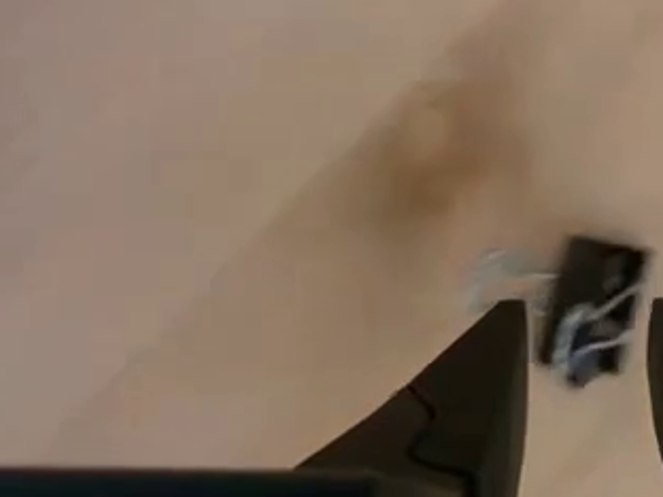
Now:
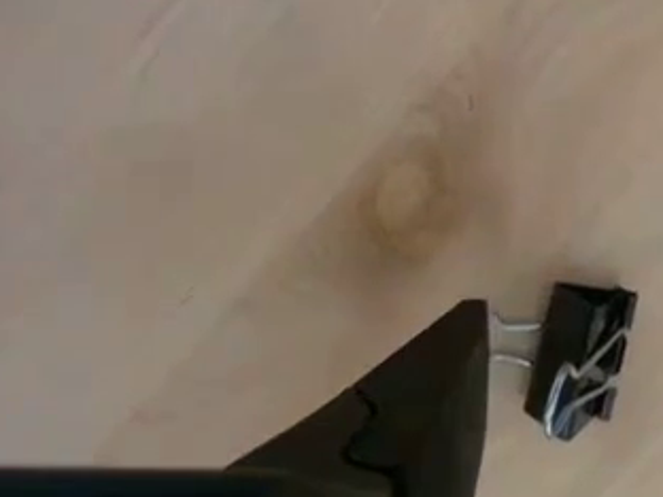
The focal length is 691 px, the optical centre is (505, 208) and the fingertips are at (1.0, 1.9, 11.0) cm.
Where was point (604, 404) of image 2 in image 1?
[616, 359]
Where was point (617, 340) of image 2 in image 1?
[630, 295]
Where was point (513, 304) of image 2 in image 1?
[530, 254]
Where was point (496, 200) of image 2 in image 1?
[516, 151]
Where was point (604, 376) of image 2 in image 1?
[616, 330]
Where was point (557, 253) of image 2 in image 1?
[573, 208]
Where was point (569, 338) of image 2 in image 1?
[584, 289]
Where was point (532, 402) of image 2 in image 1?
[545, 348]
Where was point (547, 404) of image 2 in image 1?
[558, 346]
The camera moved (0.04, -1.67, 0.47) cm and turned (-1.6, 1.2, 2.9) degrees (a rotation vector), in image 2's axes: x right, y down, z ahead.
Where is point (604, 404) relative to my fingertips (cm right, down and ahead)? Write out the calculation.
Same point in image 1: (616, 359)
Lens distortion: small
Without the rotation = (616, 359) rotated by (1.6, -1.2, -2.9) degrees = (608, 333)
Disparity in y = 333 - 404 = -71 px
Pixels from centre = 333 - 208 = 125 px
Depth = (focal length × move down - pixels from centre × move ahead) / disparity = (691 × (-1.67) - 125 × 0.47) / (-71) = (-1153.97 - 58.75) / (-71) = -1212.72 / (-71) = 17.1 cm
Right of the camera = (x - centre x) × depth / focal length = (604 - 505) × 17.1 / 691 = 2.4 cm
Down from the camera = (y - centre y) × depth / focal length = (404 - 208) × 17.1 / 691 = 4.9 cm
Offset = (right, down, depth) - fingertips = (2.4, 4.9, 17.1) - (1.0, 1.9, 11.0) = (1.4, 3.0, 6.1) cm
Would the fingertips close on that exact spot? no
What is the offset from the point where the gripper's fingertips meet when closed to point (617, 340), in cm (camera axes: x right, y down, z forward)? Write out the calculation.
Same point in image 1: (630, 295)
Lens distortion: small
Without the rotation = (630, 295) rotated by (1.6, -1.2, -2.9) degrees = (618, 269)
Disparity in y = 269 - 340 = -71 px
Pixels from centre = 269 - 208 = 61 px
Depth = (focal length × move down - pixels from centre × move ahead) / disparity = (691 × (-1.67) - 61 × 0.47) / (-71) = (-1153.97 - 28.67) / (-71) = -1182.64 / (-71) = 16.7 cm
Right of the camera = (x - centre x) × depth / focal length = (617 - 505) × 16.7 / 691 = 2.7 cm
Down from the camera = (y - centre y) × depth / focal length = (340 - 208) × 16.7 / 691 = 3.2 cm
Offset = (right, down, depth) - fingertips = (2.7, 3.2, 16.7) - (1.0, 1.9, 11.0) = (1.7, 1.3, 5.7) cm
Would the fingertips close on that exact spot? no
